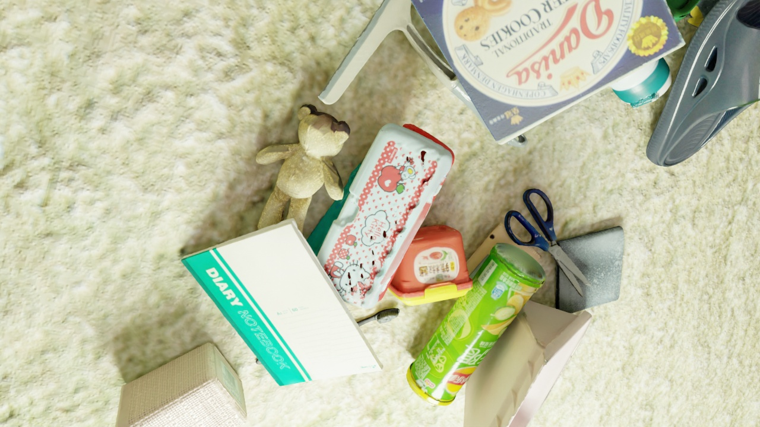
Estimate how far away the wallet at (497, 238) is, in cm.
70.7
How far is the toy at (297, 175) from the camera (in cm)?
57.7
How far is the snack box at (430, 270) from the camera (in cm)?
64.3
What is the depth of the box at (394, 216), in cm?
57.1
